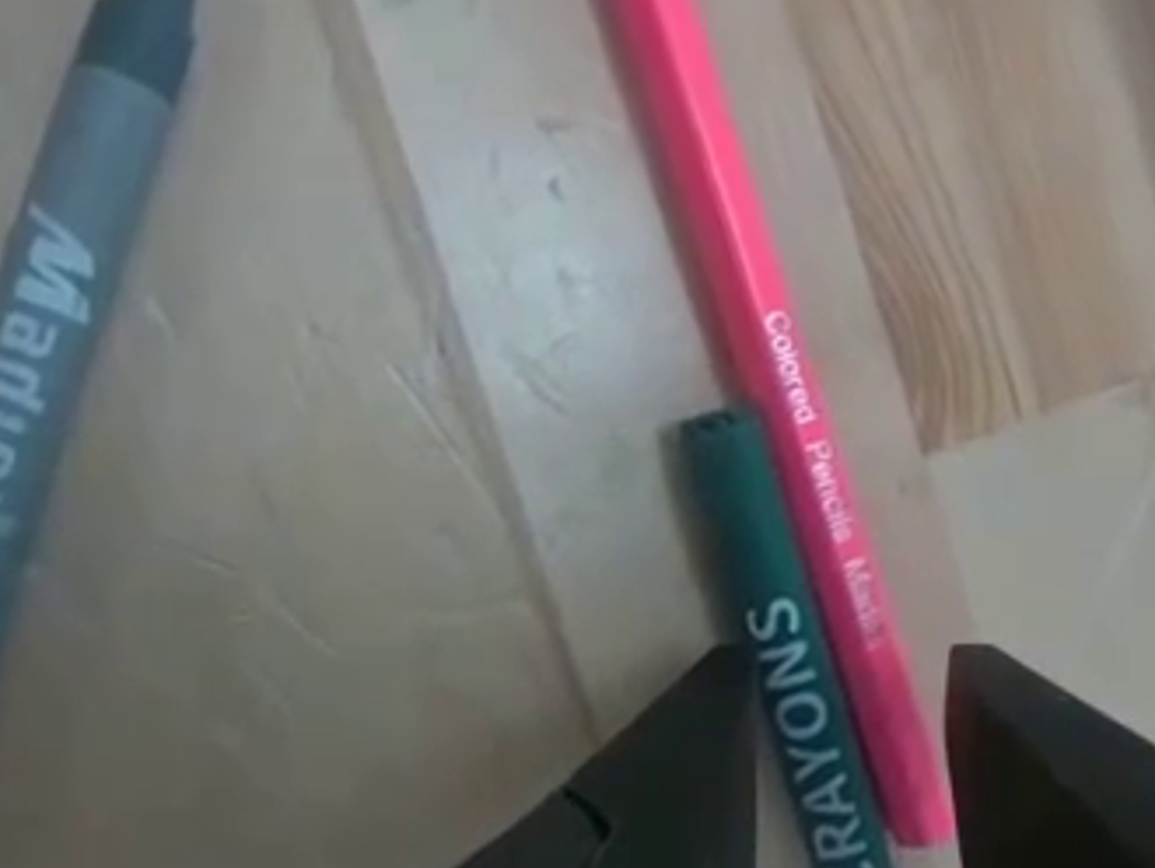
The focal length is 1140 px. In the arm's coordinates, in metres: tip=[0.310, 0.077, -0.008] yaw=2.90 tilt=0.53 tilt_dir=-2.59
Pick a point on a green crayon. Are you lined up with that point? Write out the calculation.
Green crayon: pixel (817, 775)
Going straight down, the gripper lands at: (822, 683)
Error right in the image ≈ 0.000 m
Error up in the image ≈ -0.009 m
Image right, in the arm's axes = (cos(yaw), sin(yaw)) = (cos(2.90), sin(2.90)) = (-0.971, 0.239)
Image up, in the arm's axes = (-sin(yaw), cos(yaw)) = (-0.239, -0.971)
Move = error right · image right + error up · image up = 0.000 · (-0.971, 0.239) + (-0.009) · (-0.239, -0.971) = (0.002, 0.009) m
Goal = tip + move = (0.310, 0.077) + (0.002, 0.009) = (0.312, 0.086) m
Distance to move = √(0.002² + 0.009²) = 0.009 m
Lined up (within 0.02 m)? 0.009 < 0.02, so yes
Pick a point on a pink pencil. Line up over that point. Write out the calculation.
Pink pencil: pixel (743, 316)
Going straight down, the gripper lands at: (822, 683)
Error right in the image ≈ -0.008 m
Error up in the image ≈ 0.037 m
Image right, in the arm's axes = (cos(yaw), sin(yaw)) = (cos(2.90), sin(2.90)) = (-0.971, 0.239)
Image up, in the arm's axes = (-sin(yaw), cos(yaw)) = (-0.239, -0.971)
Move = error right · image right + error up · image up = -0.008 · (-0.971, 0.239) + 0.037 · (-0.239, -0.971) = (-0.001, -0.038) m
Goal = tip + move = (0.310, 0.077) + (-0.001, -0.038) = (0.309, 0.039) m
Distance to move = √((-0.001)² + (-0.038)²) = 0.038 m
Lined up before moving (within 0.02 m)? 0.038 ≥ 0.02, so no
